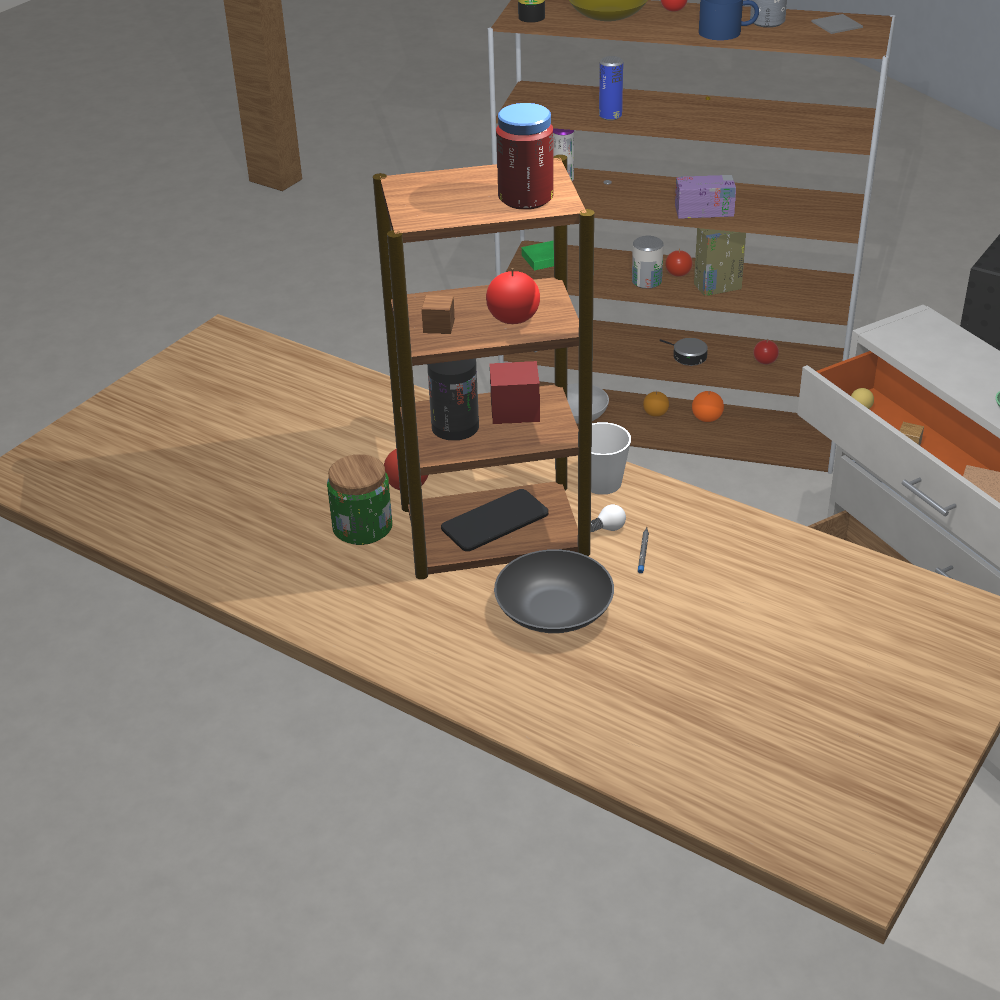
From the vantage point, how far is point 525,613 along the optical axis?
2046mm

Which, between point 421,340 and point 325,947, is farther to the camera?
point 325,947

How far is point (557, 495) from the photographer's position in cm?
223.4

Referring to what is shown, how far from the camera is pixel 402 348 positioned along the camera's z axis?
1.879 meters

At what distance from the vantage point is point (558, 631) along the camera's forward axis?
1.978 m

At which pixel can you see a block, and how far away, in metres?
[515, 392], 2.050 metres

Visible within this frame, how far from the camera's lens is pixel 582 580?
2.084m

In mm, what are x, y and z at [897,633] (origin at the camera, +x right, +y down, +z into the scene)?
(528, 177, 2001)

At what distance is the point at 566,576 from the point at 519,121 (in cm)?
64.5

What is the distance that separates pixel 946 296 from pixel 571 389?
4.070ft

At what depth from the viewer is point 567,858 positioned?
9.426 ft

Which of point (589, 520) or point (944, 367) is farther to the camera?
point (944, 367)

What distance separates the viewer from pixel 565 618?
203.6 cm

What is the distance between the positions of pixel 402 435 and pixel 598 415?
1852 mm

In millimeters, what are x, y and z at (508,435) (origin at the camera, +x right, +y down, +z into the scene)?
(12, -88, 2058)

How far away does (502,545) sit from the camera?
2147 millimetres

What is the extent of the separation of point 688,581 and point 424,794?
1.109 meters

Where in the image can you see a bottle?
[453, 399]

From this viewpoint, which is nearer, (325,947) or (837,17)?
(325,947)
